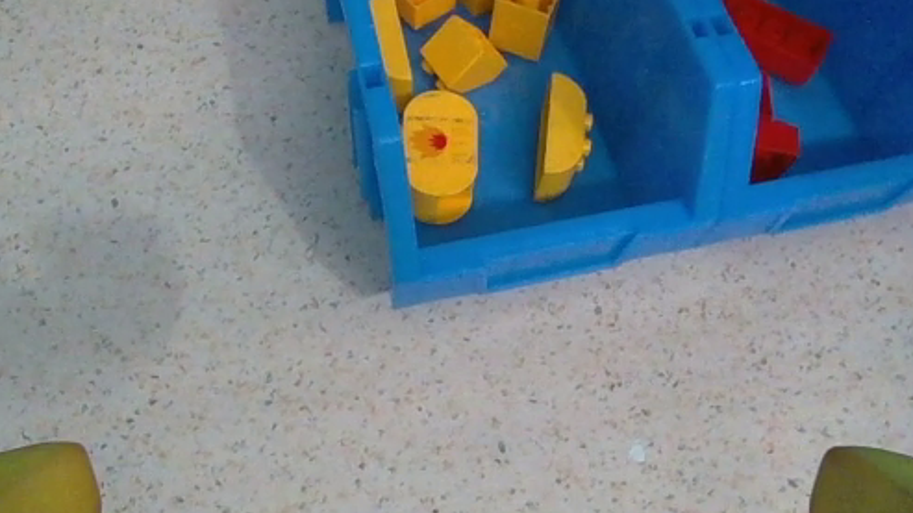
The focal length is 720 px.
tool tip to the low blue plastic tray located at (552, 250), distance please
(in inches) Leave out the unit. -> 9.3
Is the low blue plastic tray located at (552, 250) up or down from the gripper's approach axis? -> down
